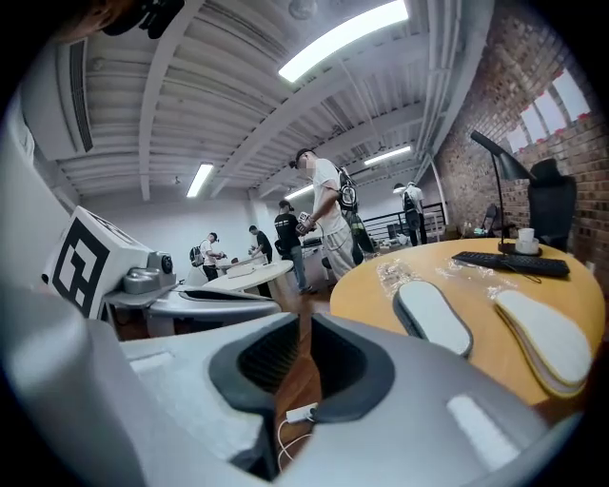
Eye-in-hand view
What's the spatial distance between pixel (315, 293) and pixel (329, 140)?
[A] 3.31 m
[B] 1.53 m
A

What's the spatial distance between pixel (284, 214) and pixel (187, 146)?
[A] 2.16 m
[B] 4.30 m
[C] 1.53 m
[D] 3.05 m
A

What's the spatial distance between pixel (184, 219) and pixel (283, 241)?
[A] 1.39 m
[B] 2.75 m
B

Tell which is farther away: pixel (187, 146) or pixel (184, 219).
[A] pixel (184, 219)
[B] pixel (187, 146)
A

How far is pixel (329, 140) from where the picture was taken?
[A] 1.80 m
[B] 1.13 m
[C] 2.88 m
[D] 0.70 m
C

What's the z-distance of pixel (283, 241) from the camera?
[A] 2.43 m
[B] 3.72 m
A

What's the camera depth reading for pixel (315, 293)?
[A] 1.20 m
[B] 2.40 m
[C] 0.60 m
B

